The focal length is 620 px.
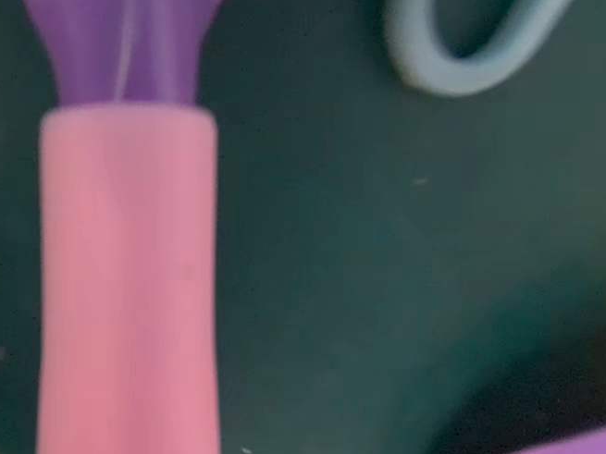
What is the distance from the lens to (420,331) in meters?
0.126

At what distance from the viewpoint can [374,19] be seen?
4.02 inches

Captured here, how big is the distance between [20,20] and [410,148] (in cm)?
6.3

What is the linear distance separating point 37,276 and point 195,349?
1.40 inches

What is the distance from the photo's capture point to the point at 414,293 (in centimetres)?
12.2

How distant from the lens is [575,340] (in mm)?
144

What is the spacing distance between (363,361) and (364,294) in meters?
0.013

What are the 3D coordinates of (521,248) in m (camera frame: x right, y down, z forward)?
(0.037, 0.005, 0.129)

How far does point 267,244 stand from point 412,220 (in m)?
0.026

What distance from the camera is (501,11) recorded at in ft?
0.365

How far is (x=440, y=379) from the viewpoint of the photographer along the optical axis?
0.433 feet

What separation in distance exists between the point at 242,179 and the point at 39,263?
1.32 inches

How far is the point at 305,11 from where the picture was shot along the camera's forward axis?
3.80 inches

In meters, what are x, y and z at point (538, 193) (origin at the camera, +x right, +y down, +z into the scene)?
(0.039, -0.004, 0.127)

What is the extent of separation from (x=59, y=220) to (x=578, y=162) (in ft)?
0.312

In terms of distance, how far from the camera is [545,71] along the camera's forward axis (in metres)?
0.119

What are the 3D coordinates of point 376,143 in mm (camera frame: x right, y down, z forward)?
(10, -11, 109)

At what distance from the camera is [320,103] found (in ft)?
0.336
